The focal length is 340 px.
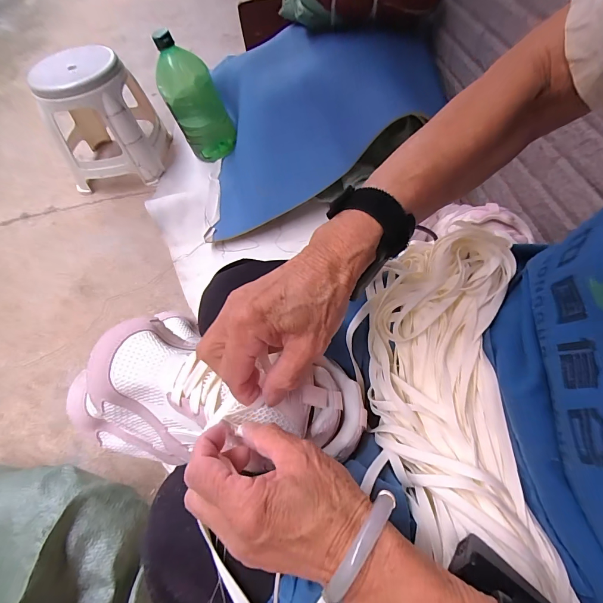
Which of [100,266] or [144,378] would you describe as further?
[100,266]

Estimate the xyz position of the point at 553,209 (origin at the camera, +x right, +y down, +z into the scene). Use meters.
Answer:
(0.479, -0.175, 0.653)

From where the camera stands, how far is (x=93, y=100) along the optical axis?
3.163ft

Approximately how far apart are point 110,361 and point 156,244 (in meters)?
0.796

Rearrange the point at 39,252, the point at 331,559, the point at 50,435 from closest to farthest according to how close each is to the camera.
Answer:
the point at 331,559
the point at 50,435
the point at 39,252

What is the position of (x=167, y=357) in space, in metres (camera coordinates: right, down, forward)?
(-0.111, 0.047, 0.286)

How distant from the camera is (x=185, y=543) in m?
0.247

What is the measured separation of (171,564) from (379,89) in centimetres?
123.3

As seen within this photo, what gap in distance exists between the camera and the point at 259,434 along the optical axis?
0.228 metres

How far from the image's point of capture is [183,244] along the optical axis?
985mm

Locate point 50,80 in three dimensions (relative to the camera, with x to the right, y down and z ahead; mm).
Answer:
(-695, -614, 950)

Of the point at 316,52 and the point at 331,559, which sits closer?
the point at 331,559

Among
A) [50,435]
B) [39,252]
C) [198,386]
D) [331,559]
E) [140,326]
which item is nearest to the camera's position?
[331,559]

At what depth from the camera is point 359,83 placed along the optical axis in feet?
3.427

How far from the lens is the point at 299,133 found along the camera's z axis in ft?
3.601

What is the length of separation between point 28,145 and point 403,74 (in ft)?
4.943

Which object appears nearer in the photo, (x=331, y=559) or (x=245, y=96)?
(x=331, y=559)

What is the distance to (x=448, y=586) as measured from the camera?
174 millimetres

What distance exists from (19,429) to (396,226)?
3.020 ft

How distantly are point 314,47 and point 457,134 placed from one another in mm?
957

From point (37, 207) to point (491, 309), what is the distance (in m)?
1.430

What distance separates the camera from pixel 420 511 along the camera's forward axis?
0.846ft

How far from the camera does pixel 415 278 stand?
32.5 cm
